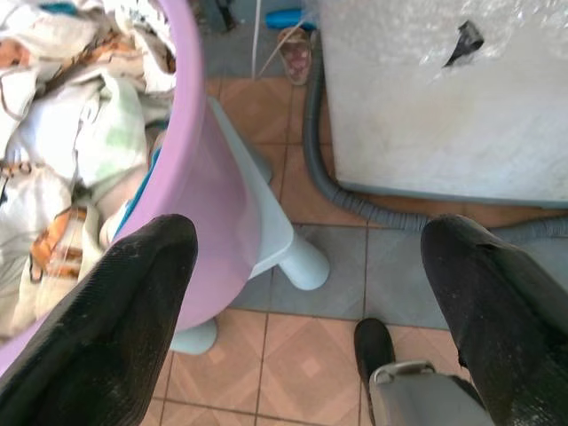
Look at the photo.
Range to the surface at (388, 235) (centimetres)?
75.1
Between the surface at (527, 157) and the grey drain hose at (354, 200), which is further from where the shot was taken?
grey drain hose at (354, 200)
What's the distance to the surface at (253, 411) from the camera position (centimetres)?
70.4
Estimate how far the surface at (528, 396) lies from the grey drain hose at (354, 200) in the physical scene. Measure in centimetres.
71.0
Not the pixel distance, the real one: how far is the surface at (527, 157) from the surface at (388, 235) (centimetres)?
31.1
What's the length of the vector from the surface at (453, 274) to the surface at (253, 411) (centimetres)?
73.3
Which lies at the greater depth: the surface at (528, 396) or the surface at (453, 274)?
surface at (453, 274)
